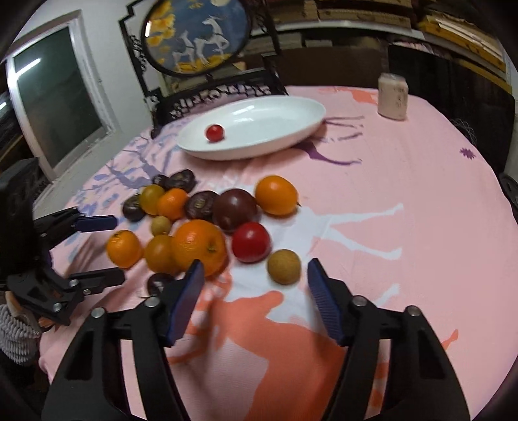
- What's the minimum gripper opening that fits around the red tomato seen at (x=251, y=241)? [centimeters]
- Looks like 3.1 cm.
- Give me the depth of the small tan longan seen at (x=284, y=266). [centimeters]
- About 12.9 cm.
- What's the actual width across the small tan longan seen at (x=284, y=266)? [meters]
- Somewhere near 0.024 m.
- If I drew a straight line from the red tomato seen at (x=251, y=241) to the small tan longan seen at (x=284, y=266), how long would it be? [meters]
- Around 0.030 m.
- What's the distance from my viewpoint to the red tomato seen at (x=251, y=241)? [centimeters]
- Approximately 14.3 cm.
